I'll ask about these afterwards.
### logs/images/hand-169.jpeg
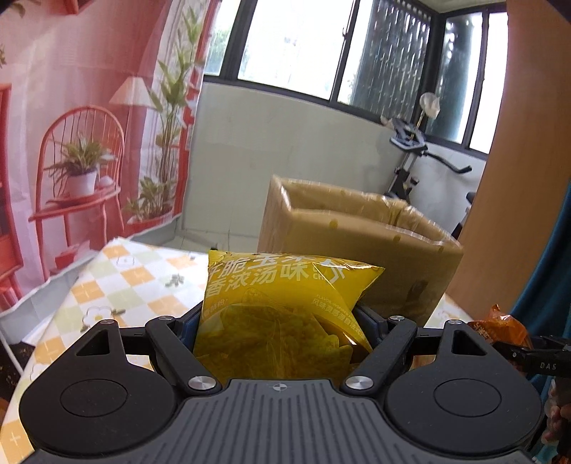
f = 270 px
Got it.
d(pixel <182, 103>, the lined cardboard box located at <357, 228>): 1.23 metres
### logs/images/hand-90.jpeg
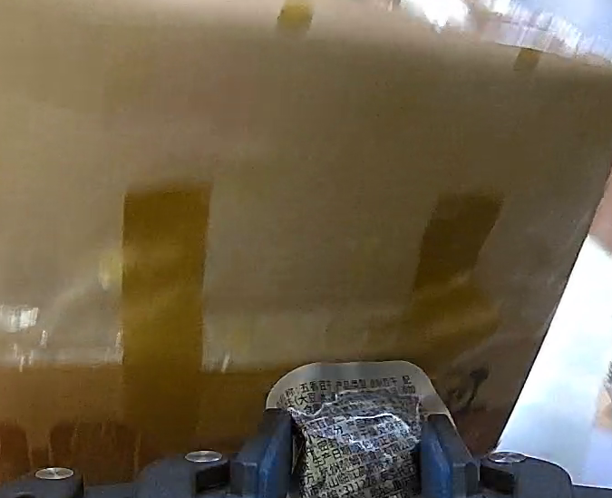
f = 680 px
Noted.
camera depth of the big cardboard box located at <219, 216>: 0.23 metres
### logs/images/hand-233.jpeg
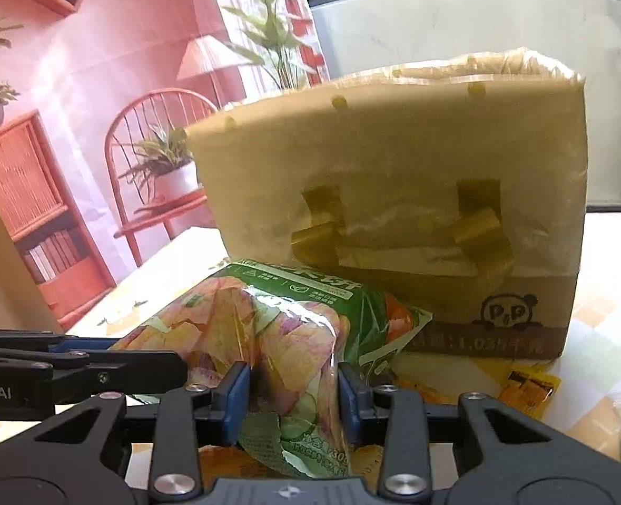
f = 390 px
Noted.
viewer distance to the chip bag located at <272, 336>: 0.14 metres
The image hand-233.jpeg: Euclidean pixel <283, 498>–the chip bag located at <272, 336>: 0.09 metres
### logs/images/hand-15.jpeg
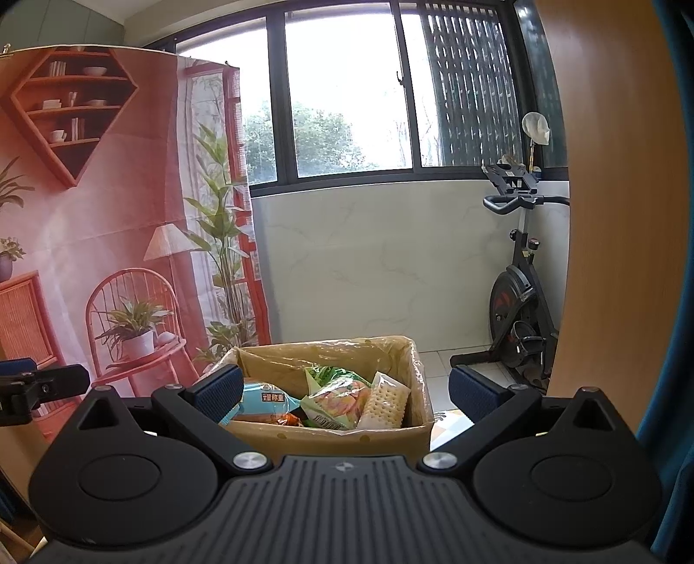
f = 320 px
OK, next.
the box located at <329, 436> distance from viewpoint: 0.31 metres
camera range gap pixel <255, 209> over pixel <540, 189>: 0.30 metres
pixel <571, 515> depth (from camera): 0.03 metres
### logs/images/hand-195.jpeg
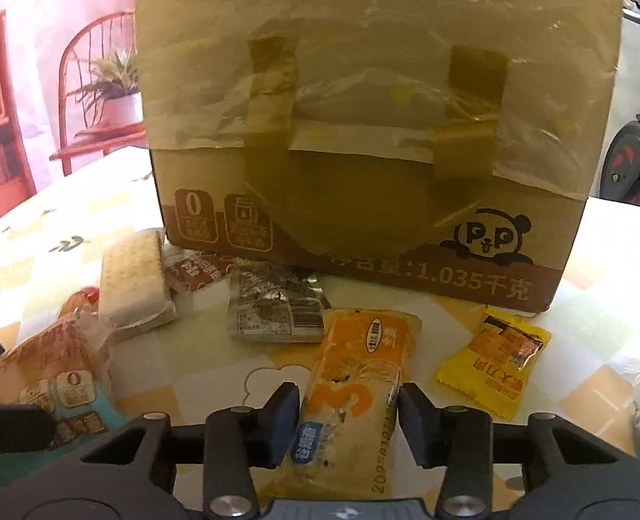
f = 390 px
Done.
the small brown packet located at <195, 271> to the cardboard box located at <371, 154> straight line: 0.15 metres
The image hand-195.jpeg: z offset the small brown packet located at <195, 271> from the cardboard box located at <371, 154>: 0.07 metres
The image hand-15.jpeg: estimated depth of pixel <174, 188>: 1.12 metres
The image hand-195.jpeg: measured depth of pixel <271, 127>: 0.23 metres
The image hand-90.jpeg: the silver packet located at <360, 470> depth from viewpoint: 0.13 metres
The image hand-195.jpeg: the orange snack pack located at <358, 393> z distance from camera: 0.13 metres
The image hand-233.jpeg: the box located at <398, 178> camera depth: 0.25 metres
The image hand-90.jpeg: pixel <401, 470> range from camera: 0.13 metres
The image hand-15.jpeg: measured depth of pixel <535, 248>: 1.20 metres
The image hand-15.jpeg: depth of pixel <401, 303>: 1.81 metres
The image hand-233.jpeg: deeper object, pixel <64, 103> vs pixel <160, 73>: pixel <160, 73>
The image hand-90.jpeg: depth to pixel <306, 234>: 0.24 metres
